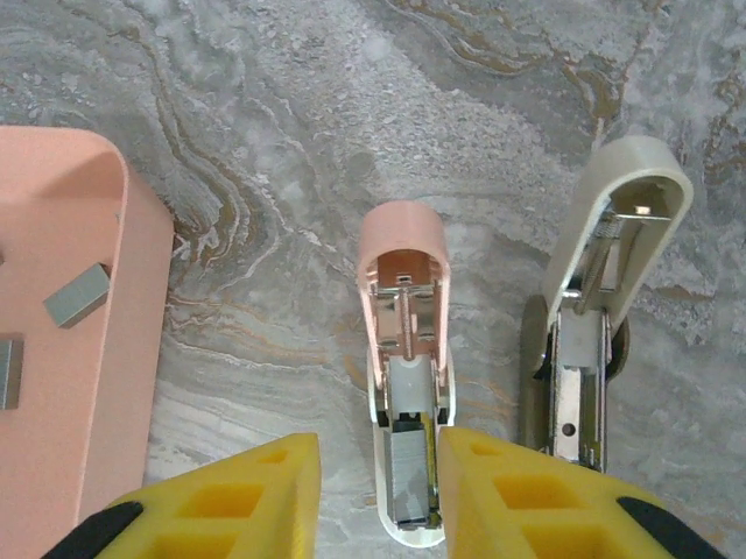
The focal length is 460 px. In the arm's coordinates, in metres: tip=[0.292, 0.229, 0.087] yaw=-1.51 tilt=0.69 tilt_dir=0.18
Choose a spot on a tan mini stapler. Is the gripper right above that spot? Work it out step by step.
Tan mini stapler: pixel (606, 256)
Where the gripper would land: (396, 431)
Offset right in the image: about 0.062 m
Offset up in the image: about 0.047 m
Image right, in the arm's axes = (cos(yaw), sin(yaw)) = (cos(-1.51), sin(-1.51)) = (0.061, -0.998)
Image up, in the arm's axes = (-sin(yaw), cos(yaw)) = (0.998, 0.061)
Move = offset right * image right + offset up * image up = 0.062 * (0.061, -0.998) + 0.047 * (0.998, 0.061) = (0.051, -0.059) m
New position = tip + move = (0.292, 0.229) + (0.051, -0.059) = (0.343, 0.170) m
Distance to move = sqrt(0.051^2 + (-0.059)^2) = 0.078 m
Lined up (within 0.02 m)? 0.078 >= 0.02, so no
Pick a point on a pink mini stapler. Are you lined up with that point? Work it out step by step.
Pink mini stapler: pixel (402, 349)
Where the gripper would land: (396, 431)
Offset right in the image: about 0.004 m
Offset up in the image: about 0.025 m
Image right, in the arm's axes = (cos(yaw), sin(yaw)) = (cos(-1.51), sin(-1.51)) = (0.061, -0.998)
Image up, in the arm's axes = (-sin(yaw), cos(yaw)) = (0.998, 0.061)
Move = offset right * image right + offset up * image up = 0.004 * (0.061, -0.998) + 0.025 * (0.998, 0.061) = (0.025, -0.002) m
New position = tip + move = (0.292, 0.229) + (0.025, -0.002) = (0.317, 0.227) m
Distance to move = sqrt(0.025^2 + (-0.002)^2) = 0.025 m
Lined up (within 0.02 m)? 0.025 >= 0.02, so no
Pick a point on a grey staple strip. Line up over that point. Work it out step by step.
Grey staple strip: pixel (408, 472)
Where the gripper would land: (396, 431)
Offset right in the image: about 0.003 m
Offset up in the image: about -0.012 m
Image right, in the arm's axes = (cos(yaw), sin(yaw)) = (cos(-1.51), sin(-1.51)) = (0.061, -0.998)
Image up, in the arm's axes = (-sin(yaw), cos(yaw)) = (0.998, 0.061)
Move = offset right * image right + offset up * image up = 0.003 * (0.061, -0.998) + (-0.012) * (0.998, 0.061) = (-0.012, -0.004) m
New position = tip + move = (0.292, 0.229) + (-0.012, -0.004) = (0.280, 0.225) m
Distance to move = sqrt((-0.012)^2 + (-0.004)^2) = 0.013 m
Lined up before moving (within 0.02 m)? 0.013 < 0.02, so yes
